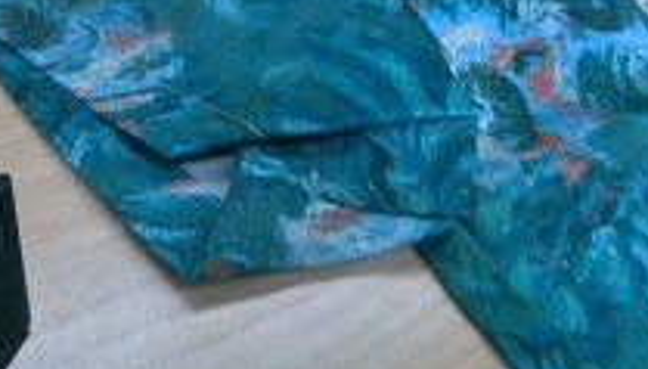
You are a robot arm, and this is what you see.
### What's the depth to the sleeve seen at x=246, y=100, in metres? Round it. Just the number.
0.18

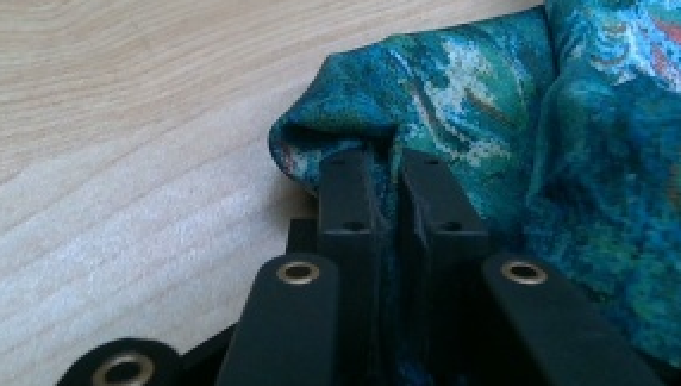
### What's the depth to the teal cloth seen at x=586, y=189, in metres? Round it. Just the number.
0.09

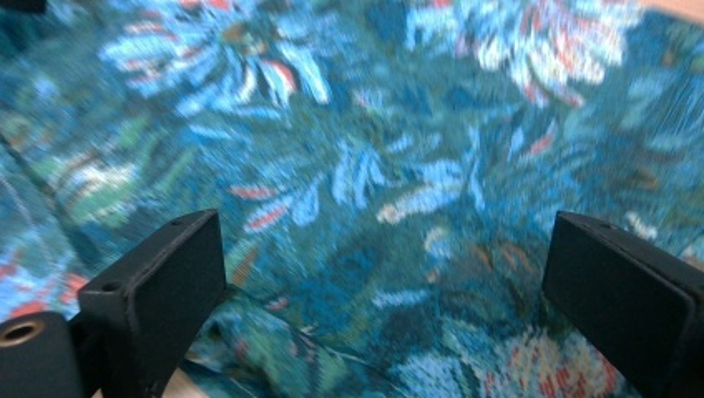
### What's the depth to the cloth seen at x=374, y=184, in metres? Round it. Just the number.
0.13

